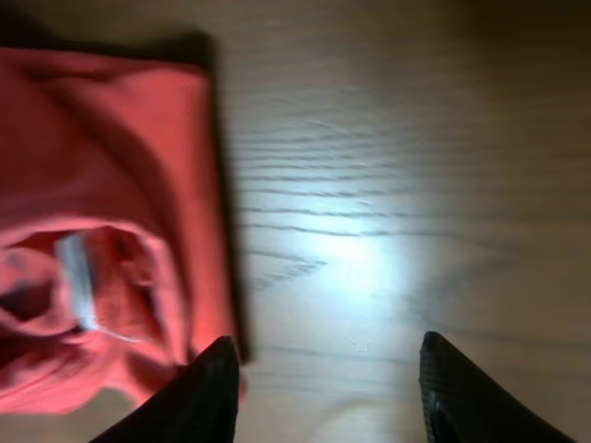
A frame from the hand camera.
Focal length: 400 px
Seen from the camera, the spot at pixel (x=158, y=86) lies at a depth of 16.1cm.
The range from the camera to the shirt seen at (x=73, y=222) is 15.2cm.
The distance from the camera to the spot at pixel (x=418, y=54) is 14.2cm.
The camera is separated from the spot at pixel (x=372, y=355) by 21.4cm.
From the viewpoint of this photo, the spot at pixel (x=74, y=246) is 16.7cm away.
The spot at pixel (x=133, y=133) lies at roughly 16.6cm from the camera.
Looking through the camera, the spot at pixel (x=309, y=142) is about 16.7cm away.
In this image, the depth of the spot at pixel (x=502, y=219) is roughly 16.4cm.
